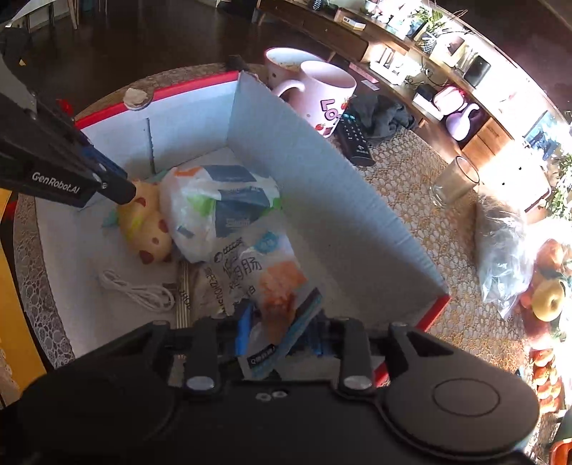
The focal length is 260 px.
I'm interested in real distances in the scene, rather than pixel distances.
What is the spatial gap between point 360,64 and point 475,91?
758mm

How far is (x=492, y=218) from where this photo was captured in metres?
0.332

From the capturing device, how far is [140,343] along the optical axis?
0.248 ft

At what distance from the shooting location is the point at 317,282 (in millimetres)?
257

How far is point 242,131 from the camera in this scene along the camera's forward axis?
0.274 meters

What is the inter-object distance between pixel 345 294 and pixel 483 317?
24.2cm

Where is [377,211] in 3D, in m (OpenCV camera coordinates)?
(0.072, -0.024, 0.186)

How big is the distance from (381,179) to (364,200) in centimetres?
19.9

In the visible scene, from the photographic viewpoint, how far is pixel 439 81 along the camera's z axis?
50.76 inches

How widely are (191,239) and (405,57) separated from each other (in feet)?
6.041

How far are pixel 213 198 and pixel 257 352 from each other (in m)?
0.119

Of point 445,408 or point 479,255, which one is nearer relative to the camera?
point 445,408

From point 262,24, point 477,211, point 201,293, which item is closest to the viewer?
point 201,293

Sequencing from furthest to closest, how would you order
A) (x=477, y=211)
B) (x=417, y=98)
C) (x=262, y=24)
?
1. (x=262, y=24)
2. (x=417, y=98)
3. (x=477, y=211)

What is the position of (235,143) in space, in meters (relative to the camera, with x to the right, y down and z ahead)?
(-0.053, -0.119, 0.297)

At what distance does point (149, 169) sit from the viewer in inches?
10.27

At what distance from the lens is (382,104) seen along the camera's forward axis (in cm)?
38.9

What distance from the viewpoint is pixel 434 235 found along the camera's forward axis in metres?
0.338

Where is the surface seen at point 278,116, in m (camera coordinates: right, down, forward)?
(-0.001, -0.116, 0.222)

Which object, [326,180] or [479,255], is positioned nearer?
[326,180]

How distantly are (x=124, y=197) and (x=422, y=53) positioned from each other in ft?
5.591

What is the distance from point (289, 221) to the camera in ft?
0.916

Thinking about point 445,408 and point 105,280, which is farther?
point 105,280
